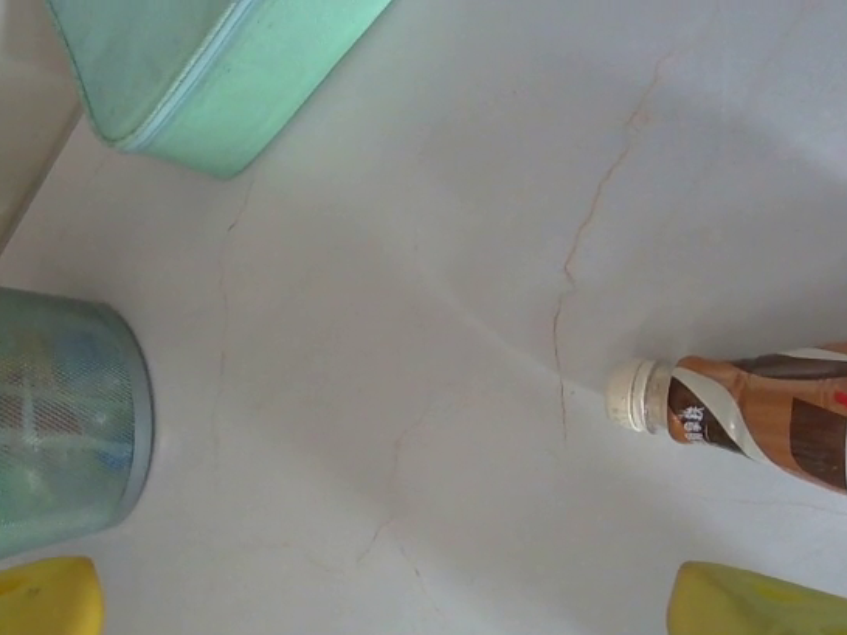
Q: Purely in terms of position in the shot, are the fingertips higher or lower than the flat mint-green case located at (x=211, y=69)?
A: Lower.
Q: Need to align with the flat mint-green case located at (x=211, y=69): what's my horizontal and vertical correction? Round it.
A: 4 in to the left, 3 in up.
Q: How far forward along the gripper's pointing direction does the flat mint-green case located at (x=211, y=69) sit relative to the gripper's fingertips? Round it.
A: 13 in.
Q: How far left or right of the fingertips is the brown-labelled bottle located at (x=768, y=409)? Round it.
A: 6 in to the right.
